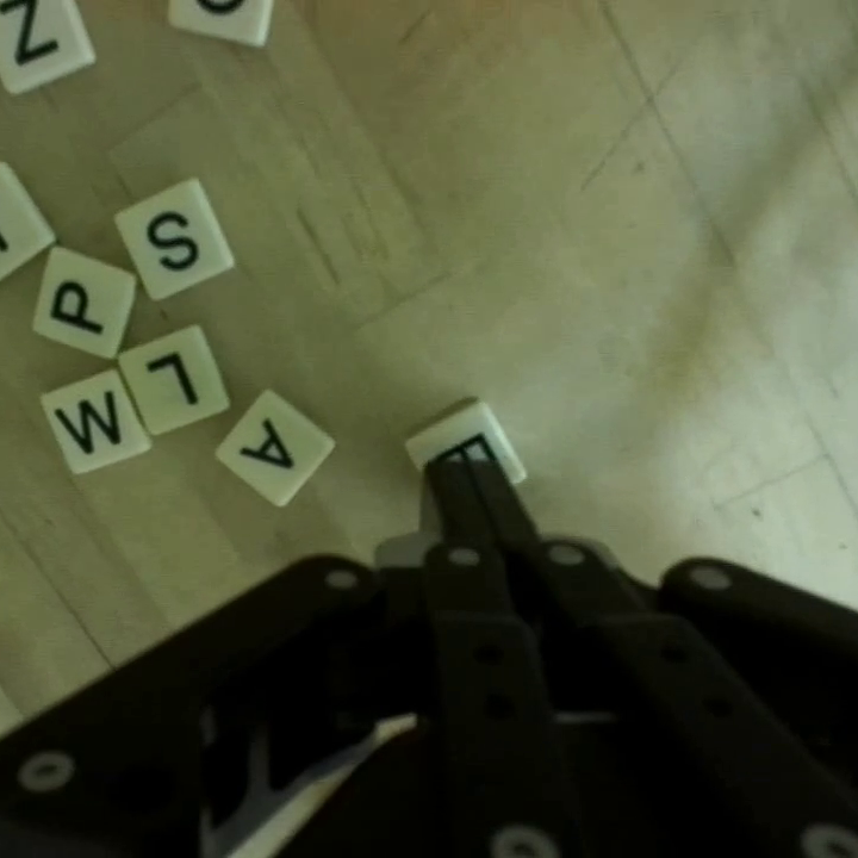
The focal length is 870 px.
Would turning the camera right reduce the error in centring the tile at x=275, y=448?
no
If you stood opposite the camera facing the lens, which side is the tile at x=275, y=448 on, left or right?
right
